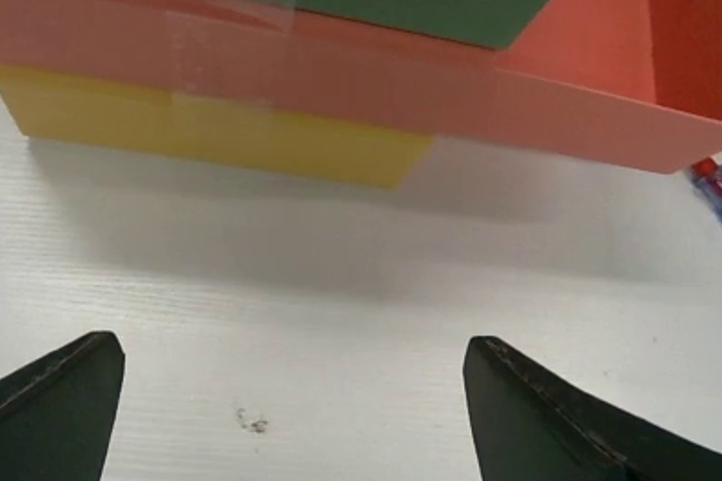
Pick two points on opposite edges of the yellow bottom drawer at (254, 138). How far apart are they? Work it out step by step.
Physical size ≈ 19.3 cm
Edge pixels: (5, 98), (415, 164)
Size in the image = √((415 - 5)² + (164 - 98)²) = 415 px
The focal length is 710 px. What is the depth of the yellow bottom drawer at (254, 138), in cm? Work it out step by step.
Distance from the camera = focal length · physical size / size in the image = 710 · 19.3 / 415 = 33.0 cm
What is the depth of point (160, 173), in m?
0.371
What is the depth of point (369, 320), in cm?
37.2
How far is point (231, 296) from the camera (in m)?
0.362
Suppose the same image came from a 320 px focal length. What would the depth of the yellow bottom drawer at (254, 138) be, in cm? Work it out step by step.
Distance from the camera = focal length · physical size / size in the image = 320 · 19.3 / 415 = 14.9 cm
